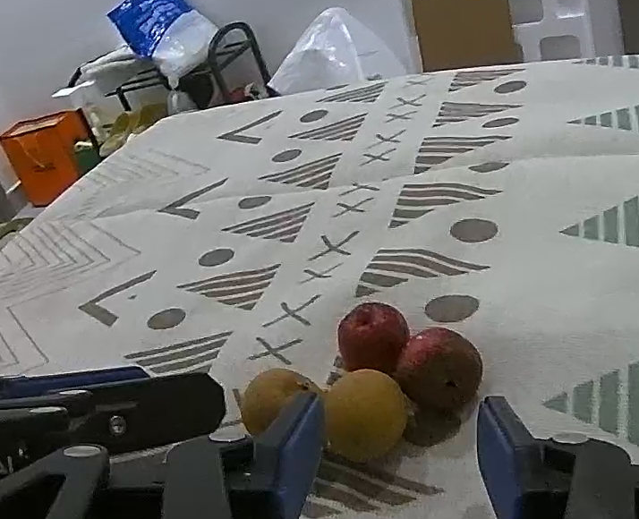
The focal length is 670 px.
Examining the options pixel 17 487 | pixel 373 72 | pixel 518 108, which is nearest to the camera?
pixel 17 487

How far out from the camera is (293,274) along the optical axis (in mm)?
286

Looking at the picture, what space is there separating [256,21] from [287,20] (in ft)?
0.348

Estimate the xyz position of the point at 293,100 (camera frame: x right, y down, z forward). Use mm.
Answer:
(-20, -112, 463)

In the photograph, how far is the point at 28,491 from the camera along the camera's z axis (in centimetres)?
8.1

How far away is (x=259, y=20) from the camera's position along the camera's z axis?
1.836 metres

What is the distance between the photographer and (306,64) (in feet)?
5.244

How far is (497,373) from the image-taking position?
0.201m

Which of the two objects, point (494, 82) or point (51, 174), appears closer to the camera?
point (494, 82)

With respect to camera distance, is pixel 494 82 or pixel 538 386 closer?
pixel 538 386

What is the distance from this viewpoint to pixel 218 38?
1.740 metres

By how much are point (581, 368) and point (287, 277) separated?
0.445ft

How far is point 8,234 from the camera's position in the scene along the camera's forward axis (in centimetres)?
247.4

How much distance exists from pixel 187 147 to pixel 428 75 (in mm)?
172

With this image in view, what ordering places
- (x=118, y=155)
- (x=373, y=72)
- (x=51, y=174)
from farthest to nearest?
(x=51, y=174)
(x=373, y=72)
(x=118, y=155)

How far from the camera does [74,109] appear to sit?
7.321ft

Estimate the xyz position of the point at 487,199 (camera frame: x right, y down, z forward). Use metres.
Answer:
(0.071, -0.025, 0.277)

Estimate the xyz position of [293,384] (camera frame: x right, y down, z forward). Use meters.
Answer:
(-0.009, 0.038, 0.205)

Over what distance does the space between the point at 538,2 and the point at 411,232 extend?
4.626 ft

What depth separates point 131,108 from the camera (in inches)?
81.07

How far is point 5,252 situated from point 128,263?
0.143 metres

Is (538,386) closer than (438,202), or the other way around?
(538,386)

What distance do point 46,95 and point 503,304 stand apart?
8.237 ft
